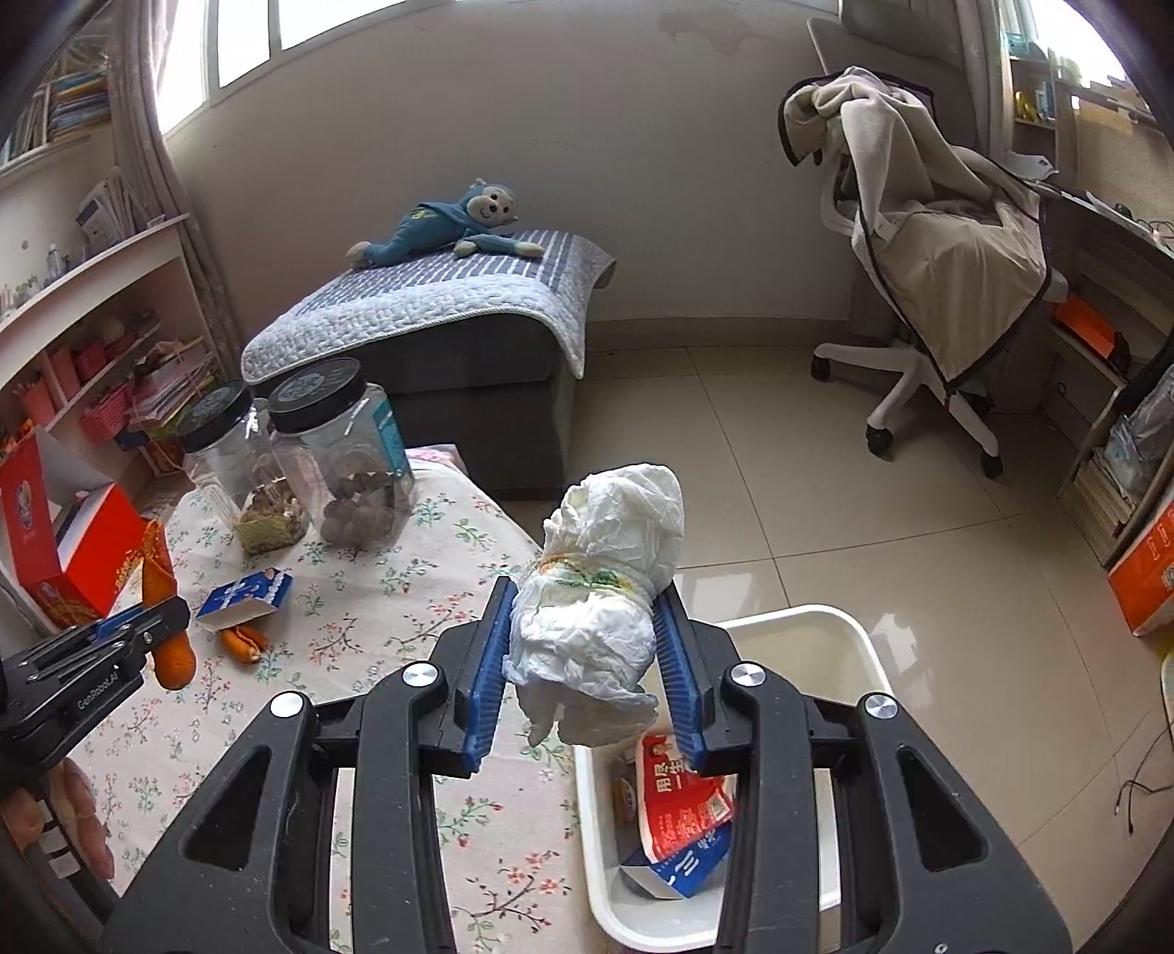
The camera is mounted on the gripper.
Jaw opening for the crumpled white tissue wad, in centimeters? Format: JSON

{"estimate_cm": 3.2}

Order the crumpled white tissue wad and the white plastic bin by distance to the camera: which is closest? Format: JSON

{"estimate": "crumpled white tissue wad"}

